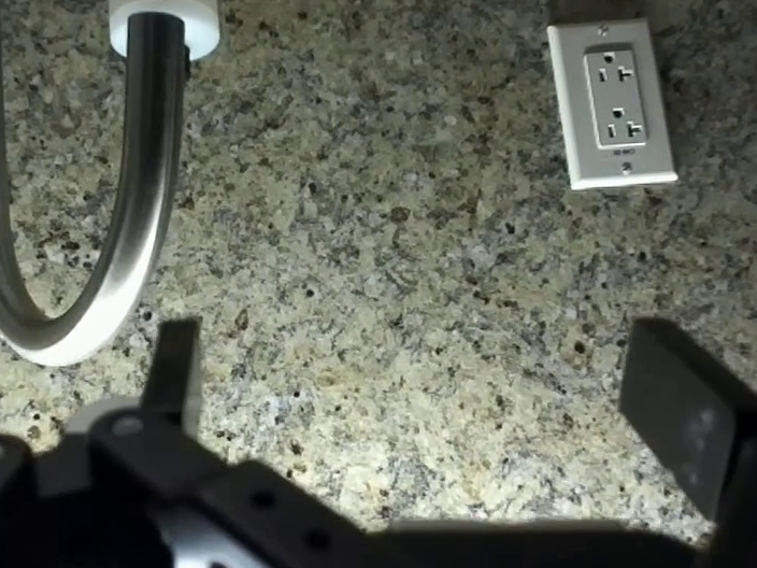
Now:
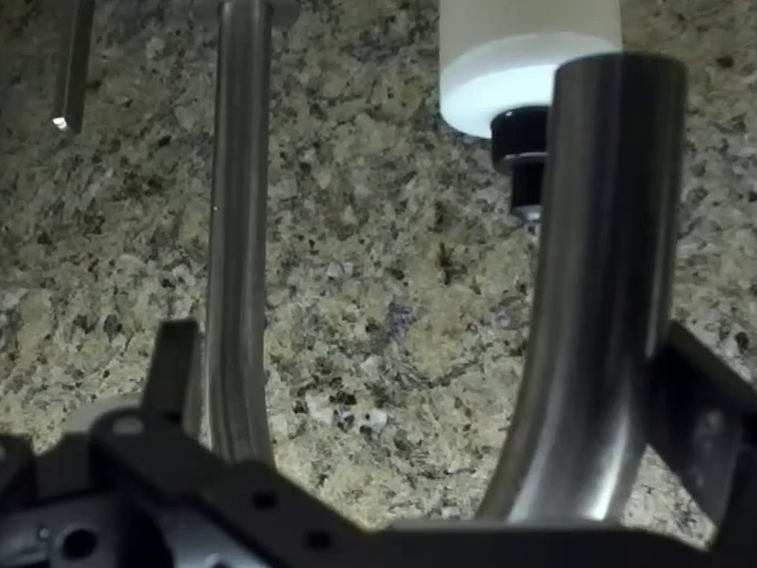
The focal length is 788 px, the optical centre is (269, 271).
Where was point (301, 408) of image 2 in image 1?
[41, 255]
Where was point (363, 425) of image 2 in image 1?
[85, 261]
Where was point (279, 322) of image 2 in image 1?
[21, 198]
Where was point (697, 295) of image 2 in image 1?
[287, 162]
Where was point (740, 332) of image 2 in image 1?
[311, 183]
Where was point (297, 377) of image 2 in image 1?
[37, 234]
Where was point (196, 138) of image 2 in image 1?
out of view
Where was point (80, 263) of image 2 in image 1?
out of view
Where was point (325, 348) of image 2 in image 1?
[56, 213]
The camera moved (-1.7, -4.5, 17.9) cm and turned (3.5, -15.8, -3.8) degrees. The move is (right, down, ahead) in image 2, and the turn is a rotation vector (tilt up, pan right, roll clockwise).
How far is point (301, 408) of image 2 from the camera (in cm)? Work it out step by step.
Same point in image 1: (41, 255)
Lens distortion: small
Without the rotation = (41, 255) rotated by (-3.5, 15.8, 3.8) degrees = (264, 296)
Disparity in y = 296 - 408 = -112 px
Pixels from centre = 296 - 271 = 25 px
Depth = (focal length × move down - pixels from centre × move ahead) / disparity = (788 × (-4.5) - 25 × 17.9) / (-112) = (-3546 - 447.5) / (-112) = -3993.5 / (-112) = 35.7 cm
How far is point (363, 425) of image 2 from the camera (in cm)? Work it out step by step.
Same point in image 1: (85, 261)
Lens distortion: small
Without the rotation = (85, 261) rotated by (-3.5, 15.8, 3.8) degrees = (305, 304)
Disparity in y = 304 - 425 = -121 px
Pixels from centre = 304 - 271 = 33 px
Depth = (focal length × move down - pixels from centre × move ahead) / disparity = (788 × (-4.5) - 33 × 17.9) / (-121) = (-3546 - 590.7) / (-121) = -4136.7 / (-121) = 34.2 cm
